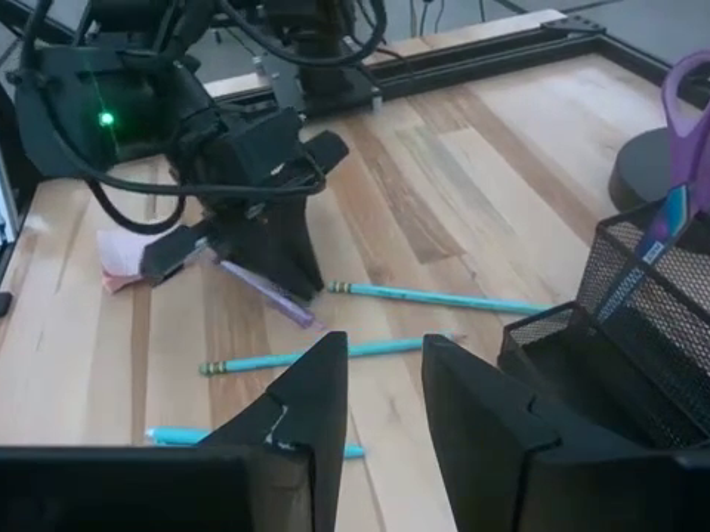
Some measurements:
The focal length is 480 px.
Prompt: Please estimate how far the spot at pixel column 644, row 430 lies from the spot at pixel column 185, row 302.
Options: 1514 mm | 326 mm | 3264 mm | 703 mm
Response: 326 mm

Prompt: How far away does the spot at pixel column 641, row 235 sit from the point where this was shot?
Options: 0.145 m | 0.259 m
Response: 0.259 m

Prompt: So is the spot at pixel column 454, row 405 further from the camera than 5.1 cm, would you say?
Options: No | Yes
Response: Yes

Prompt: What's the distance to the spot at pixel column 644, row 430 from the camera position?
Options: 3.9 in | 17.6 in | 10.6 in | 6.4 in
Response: 10.6 in

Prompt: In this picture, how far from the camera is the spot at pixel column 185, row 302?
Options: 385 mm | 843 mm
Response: 385 mm

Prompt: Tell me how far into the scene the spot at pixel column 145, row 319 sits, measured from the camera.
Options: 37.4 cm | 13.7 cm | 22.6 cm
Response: 37.4 cm

